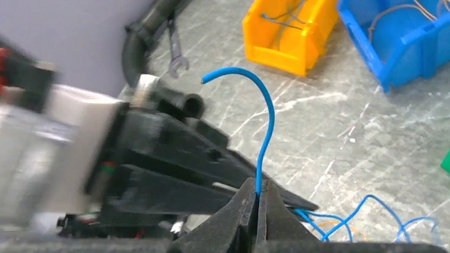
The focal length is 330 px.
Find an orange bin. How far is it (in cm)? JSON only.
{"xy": [292, 16], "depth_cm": 58.9}
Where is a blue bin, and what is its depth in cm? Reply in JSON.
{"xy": [417, 42], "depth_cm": 36.8}
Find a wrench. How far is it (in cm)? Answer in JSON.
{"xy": [178, 60], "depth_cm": 68.0}
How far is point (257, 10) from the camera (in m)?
0.537
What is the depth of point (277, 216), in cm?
9.6
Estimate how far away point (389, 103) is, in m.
0.469
